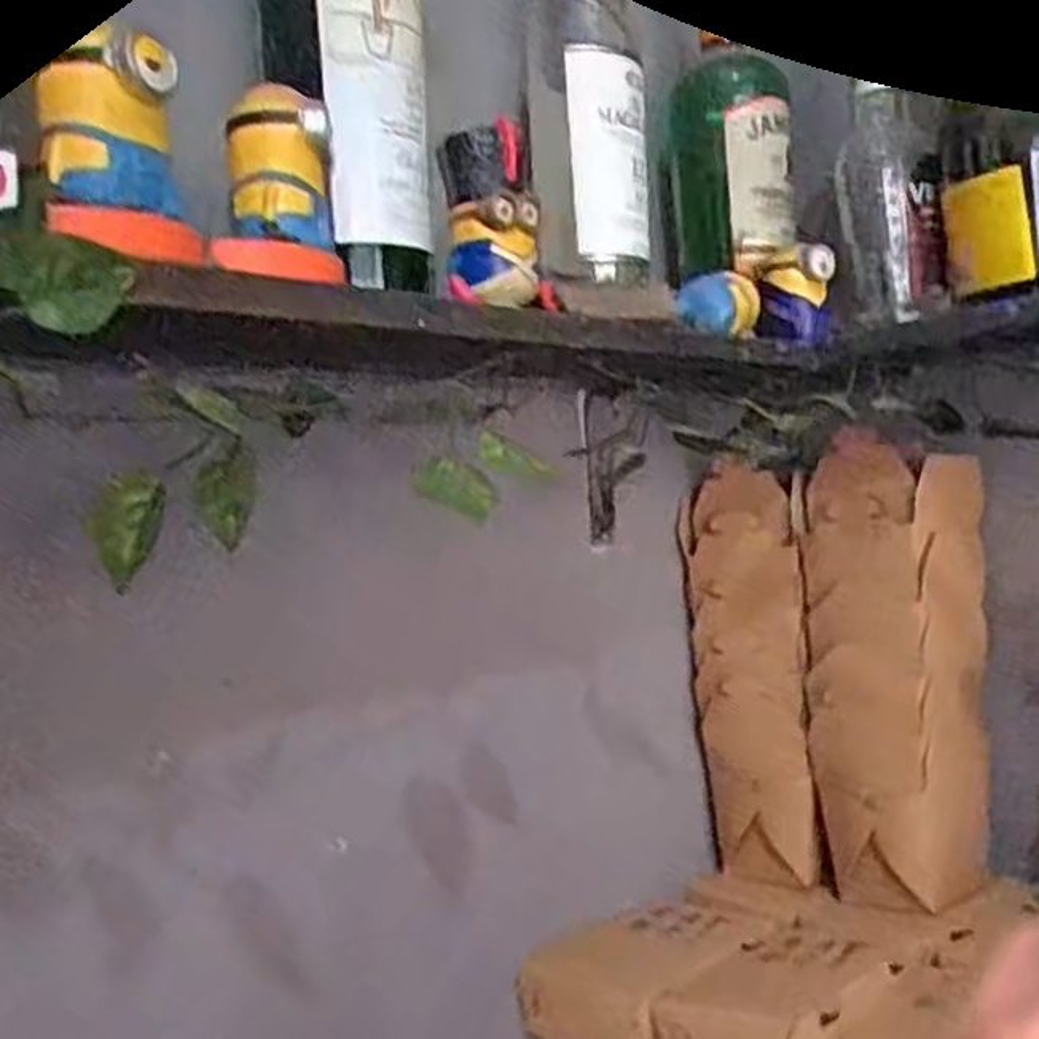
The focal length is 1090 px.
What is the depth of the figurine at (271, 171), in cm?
40.5
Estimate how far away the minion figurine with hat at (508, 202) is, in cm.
50.4
